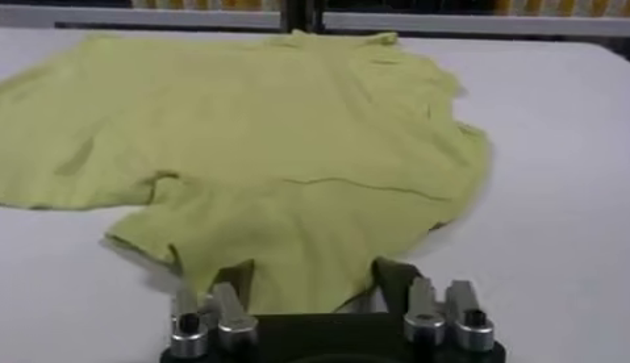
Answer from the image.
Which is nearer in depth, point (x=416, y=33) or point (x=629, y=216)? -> point (x=629, y=216)
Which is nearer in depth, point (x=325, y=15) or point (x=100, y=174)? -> point (x=100, y=174)
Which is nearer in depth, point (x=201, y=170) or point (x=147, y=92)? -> point (x=201, y=170)
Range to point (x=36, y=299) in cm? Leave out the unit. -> 23
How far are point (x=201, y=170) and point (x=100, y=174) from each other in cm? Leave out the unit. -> 8
